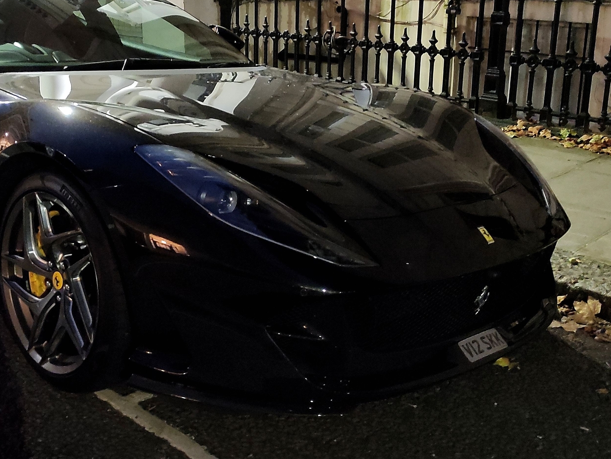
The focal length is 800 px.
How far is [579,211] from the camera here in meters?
4.76

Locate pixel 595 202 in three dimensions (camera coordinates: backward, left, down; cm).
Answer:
(-493, -171, -17)

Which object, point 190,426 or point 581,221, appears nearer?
point 190,426

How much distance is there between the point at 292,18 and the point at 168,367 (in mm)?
8982

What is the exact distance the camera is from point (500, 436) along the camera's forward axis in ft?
9.01

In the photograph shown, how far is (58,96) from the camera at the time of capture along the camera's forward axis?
2.89 m

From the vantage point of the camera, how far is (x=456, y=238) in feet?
8.40

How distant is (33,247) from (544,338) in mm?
2092

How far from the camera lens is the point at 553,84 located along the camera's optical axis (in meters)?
8.93

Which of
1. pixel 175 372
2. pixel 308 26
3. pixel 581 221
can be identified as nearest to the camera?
pixel 175 372

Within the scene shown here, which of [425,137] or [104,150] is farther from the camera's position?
[425,137]

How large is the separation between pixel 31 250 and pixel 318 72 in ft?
15.2

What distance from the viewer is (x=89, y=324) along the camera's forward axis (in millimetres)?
2587

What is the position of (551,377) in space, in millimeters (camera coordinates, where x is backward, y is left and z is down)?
(-3142, -912, 547)

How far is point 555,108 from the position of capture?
903cm

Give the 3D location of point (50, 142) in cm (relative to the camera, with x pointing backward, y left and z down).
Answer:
(-263, 86, -29)

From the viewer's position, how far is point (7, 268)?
2.90m

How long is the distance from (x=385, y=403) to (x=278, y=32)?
5.62 m

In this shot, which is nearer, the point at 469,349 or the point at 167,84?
the point at 469,349

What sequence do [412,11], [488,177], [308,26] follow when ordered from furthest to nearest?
1. [412,11]
2. [308,26]
3. [488,177]

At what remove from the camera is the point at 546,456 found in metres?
2.66

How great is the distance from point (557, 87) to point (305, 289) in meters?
7.66

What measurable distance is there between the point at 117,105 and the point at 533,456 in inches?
71.3
